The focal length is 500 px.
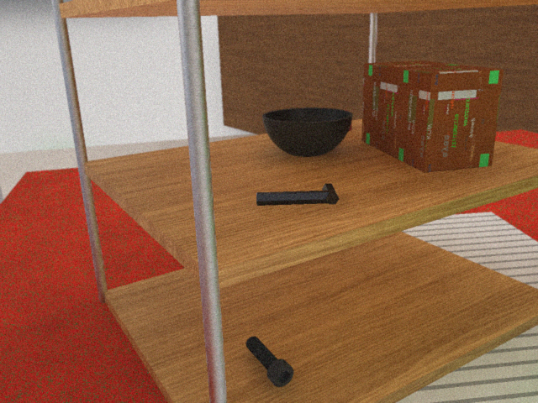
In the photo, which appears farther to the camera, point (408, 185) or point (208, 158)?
point (408, 185)

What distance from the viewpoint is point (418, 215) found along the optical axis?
12.91 inches

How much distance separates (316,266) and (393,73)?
0.230 m

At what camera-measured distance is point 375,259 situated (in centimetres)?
57.4

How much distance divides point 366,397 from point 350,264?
0.709 ft

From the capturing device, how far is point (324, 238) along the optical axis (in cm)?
28.9

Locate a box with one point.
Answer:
(432,112)

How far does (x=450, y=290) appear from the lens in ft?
1.654

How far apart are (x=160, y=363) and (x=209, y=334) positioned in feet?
0.559

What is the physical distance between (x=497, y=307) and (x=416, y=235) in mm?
201

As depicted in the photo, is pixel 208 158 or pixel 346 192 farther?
pixel 346 192

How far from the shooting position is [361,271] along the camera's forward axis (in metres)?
0.547

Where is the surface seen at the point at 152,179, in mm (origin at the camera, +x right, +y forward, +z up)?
(-96, 413, 18)

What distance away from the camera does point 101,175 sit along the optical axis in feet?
1.402

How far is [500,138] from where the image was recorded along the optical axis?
1.190 metres

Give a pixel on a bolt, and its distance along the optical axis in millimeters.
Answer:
[274, 366], 372 millimeters

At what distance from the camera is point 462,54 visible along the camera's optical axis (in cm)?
296.7

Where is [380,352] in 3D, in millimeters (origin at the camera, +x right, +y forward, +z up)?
(92, 412, -124)

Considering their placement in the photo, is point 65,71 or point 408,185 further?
point 65,71
